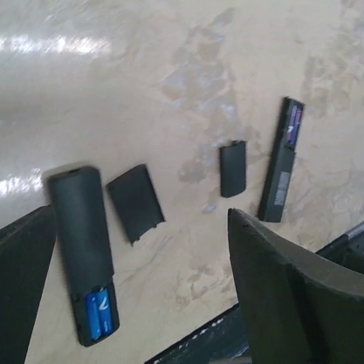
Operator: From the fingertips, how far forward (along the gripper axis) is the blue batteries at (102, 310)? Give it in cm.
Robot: 1.1 cm ahead.
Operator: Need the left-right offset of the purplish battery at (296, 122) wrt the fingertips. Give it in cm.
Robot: Best guess: 17.5 cm right.
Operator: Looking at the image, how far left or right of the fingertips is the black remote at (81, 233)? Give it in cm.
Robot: That's 4.9 cm left.
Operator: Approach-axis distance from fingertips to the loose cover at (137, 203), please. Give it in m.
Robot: The loose cover at (137, 203) is 0.083 m ahead.
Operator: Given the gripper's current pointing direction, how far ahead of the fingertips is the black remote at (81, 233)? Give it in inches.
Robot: About 1.8 in along the axis.
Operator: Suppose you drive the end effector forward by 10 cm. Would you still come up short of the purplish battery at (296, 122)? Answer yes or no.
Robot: Yes
